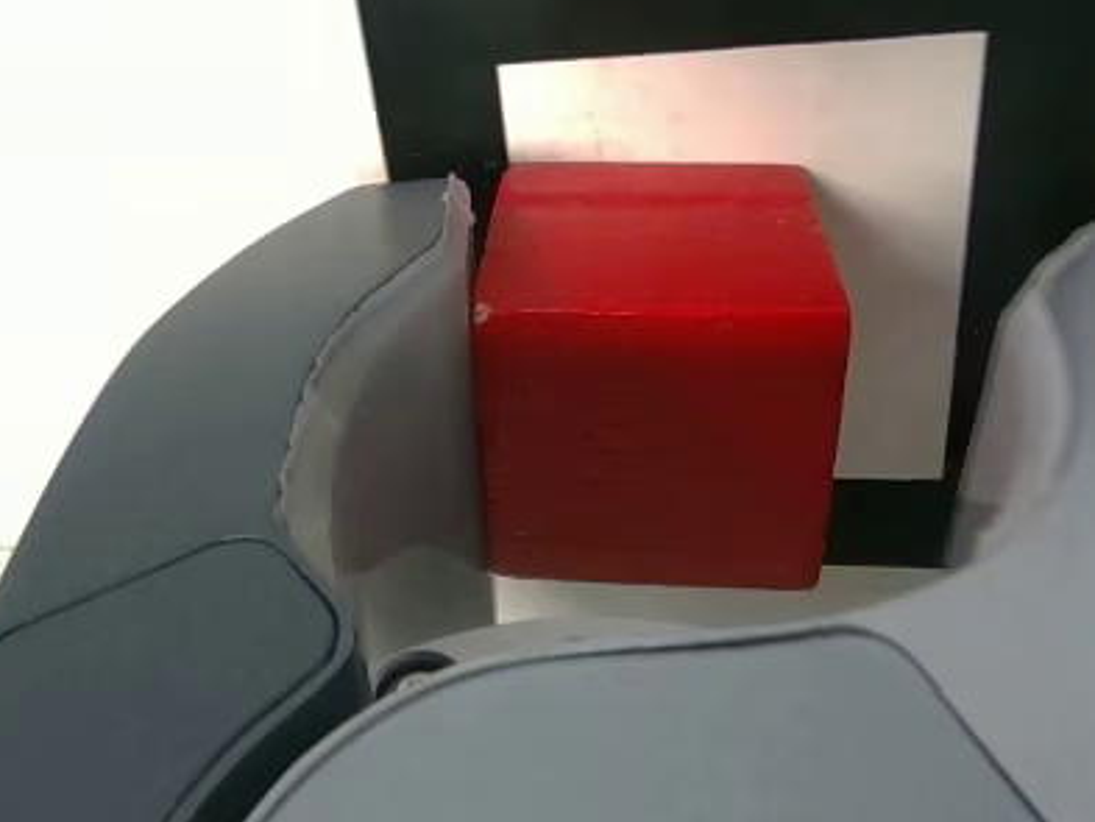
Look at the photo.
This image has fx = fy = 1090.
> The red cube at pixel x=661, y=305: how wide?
0.039 m.
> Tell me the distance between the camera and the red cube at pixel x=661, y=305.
0.116 m.
